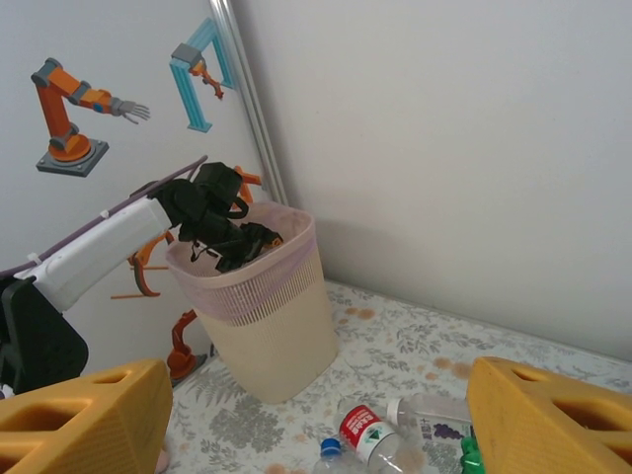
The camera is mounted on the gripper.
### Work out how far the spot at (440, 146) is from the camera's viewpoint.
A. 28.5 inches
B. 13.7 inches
A

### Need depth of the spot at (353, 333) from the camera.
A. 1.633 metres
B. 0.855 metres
B

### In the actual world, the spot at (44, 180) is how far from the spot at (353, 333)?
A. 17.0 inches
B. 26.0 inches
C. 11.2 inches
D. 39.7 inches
B

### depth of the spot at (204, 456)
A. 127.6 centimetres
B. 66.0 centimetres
B

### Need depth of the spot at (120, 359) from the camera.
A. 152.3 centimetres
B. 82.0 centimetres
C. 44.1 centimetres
B

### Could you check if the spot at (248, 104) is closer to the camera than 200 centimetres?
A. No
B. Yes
B

